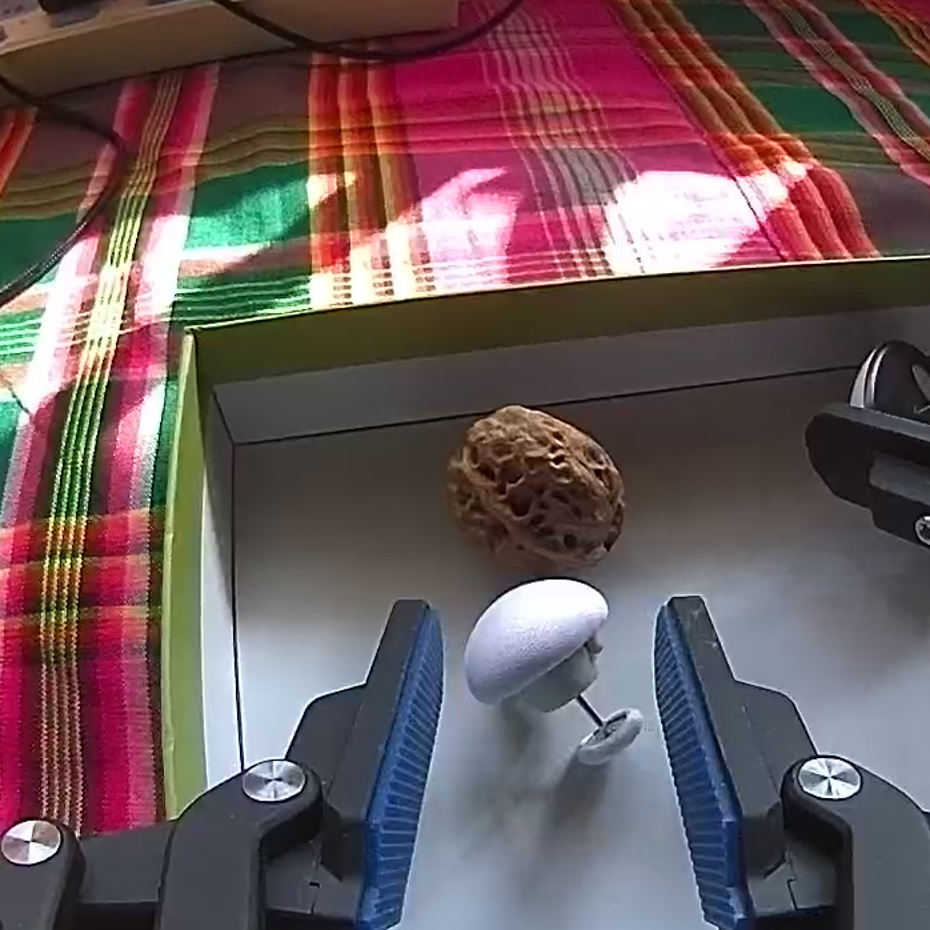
Find the depth of the walnut at <533, 485>. I need it in mm. Digits only.
Answer:
134
How wide is the walnut at <533, 485>, so I know how far to open the claw? I need it in mm. Digits only.
Answer:
30
